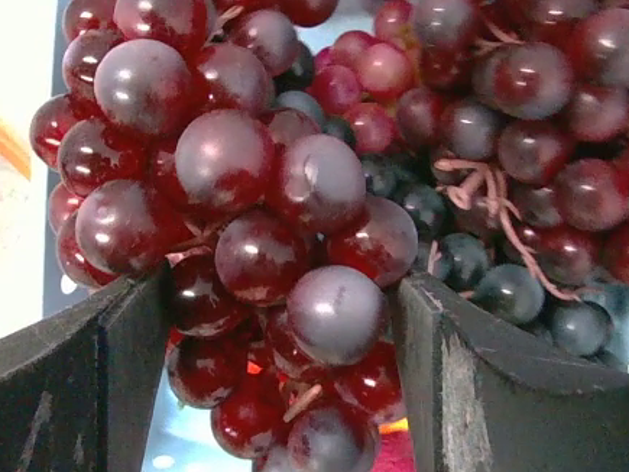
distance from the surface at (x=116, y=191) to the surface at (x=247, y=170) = 3.0 cm
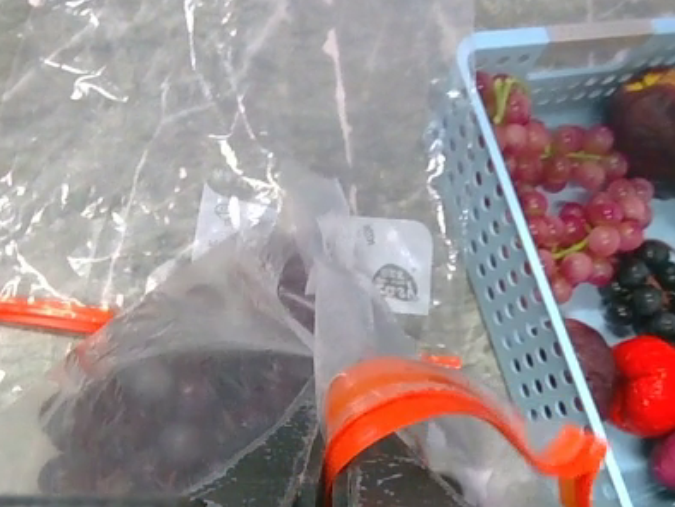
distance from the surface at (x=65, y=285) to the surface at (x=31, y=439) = 8.9 cm
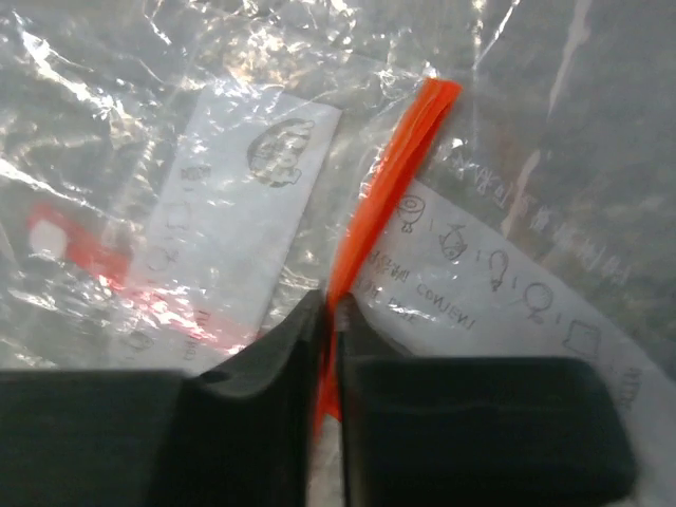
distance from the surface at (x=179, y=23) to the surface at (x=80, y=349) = 13.3 cm
